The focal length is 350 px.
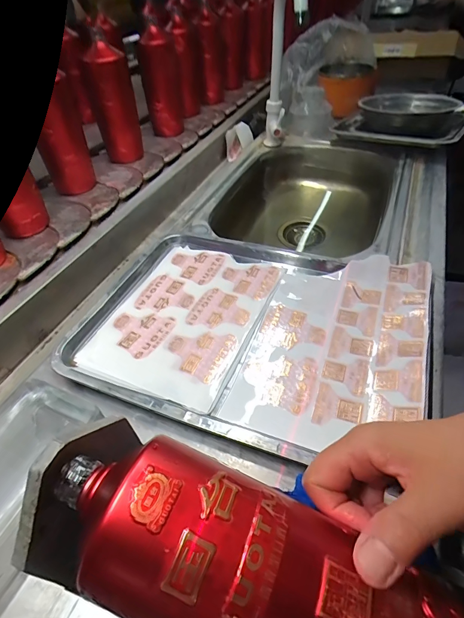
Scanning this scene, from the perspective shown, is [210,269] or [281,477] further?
[210,269]

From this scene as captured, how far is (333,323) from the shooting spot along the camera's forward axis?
0.42m

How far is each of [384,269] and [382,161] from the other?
40.5cm

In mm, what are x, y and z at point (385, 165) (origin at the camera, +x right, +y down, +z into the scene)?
(320, -299, 740)

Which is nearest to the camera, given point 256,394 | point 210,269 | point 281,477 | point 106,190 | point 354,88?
point 281,477

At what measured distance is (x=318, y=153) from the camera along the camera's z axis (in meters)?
0.82

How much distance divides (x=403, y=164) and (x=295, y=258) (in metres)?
0.36

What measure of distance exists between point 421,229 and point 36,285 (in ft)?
1.82

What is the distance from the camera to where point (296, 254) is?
0.50m

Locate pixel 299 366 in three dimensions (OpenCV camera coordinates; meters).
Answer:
(0.072, 0.062, 0.380)

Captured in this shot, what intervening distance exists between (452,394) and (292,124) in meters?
1.02

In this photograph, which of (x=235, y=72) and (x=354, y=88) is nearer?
(x=354, y=88)

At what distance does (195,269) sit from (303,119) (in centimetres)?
54.4

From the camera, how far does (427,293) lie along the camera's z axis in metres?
0.42

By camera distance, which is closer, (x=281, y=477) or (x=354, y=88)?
(x=281, y=477)

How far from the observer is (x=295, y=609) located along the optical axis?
6.59 inches

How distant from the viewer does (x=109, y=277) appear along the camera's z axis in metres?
0.57

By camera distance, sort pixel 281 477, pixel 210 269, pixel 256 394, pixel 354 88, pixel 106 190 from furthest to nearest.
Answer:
pixel 354 88, pixel 106 190, pixel 210 269, pixel 256 394, pixel 281 477

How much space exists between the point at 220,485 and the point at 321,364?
8.86 inches

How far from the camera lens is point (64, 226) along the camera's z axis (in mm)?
572

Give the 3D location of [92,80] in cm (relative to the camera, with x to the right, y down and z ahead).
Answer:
(-24.9, -40.9, 63.4)

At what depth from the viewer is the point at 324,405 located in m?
0.34

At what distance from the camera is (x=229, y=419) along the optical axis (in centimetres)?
33.8
